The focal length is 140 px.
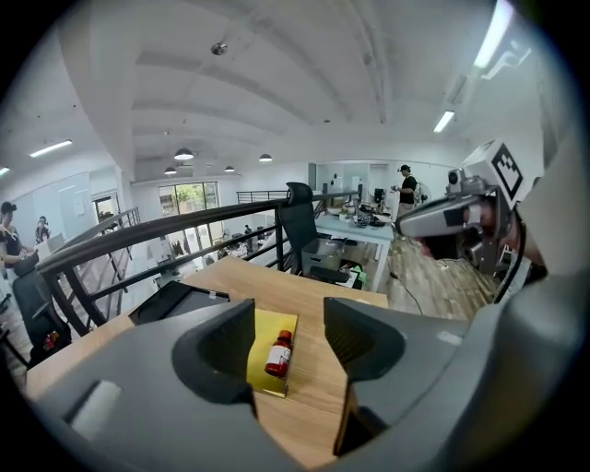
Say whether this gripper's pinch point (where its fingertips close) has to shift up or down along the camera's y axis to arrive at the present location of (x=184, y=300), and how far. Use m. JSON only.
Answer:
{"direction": "down", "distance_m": 0.155}

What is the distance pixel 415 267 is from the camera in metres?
1.862

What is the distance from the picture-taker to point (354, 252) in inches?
100.76

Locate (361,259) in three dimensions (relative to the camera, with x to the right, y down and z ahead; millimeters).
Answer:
(1243, 452, 2289)

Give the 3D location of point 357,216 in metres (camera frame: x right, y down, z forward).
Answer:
(0.658, -0.179, 1.313)

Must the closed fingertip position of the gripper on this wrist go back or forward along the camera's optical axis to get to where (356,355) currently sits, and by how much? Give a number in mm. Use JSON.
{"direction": "back", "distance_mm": 53}

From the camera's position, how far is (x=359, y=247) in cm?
272.1

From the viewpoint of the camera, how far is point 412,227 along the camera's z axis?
13.3cm

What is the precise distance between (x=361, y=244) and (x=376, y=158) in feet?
11.712

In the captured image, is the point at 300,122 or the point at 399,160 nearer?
the point at 399,160

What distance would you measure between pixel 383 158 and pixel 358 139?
112.5 cm

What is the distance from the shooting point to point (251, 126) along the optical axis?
4.343 meters

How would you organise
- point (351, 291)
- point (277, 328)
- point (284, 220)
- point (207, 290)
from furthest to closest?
point (284, 220) → point (351, 291) → point (207, 290) → point (277, 328)

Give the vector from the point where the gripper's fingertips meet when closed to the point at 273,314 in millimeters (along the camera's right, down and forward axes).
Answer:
(-59, 175, 248)

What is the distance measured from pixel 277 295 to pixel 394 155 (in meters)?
5.740

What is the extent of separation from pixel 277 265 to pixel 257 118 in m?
5.142

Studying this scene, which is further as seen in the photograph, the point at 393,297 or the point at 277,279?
the point at 393,297

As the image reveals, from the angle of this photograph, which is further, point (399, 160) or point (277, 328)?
point (399, 160)

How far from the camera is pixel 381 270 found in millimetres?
1102

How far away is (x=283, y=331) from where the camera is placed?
30.4 cm

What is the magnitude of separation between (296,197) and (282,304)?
0.770 meters

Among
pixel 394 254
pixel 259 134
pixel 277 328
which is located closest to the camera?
pixel 277 328

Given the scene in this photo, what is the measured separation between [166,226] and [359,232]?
133.8 cm

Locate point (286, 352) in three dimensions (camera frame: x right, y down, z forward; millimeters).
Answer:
(-12, 260, 250)

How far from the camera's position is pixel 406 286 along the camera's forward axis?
153.2 centimetres

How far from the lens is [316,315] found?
15.24 inches

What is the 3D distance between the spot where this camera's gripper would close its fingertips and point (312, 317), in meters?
0.341
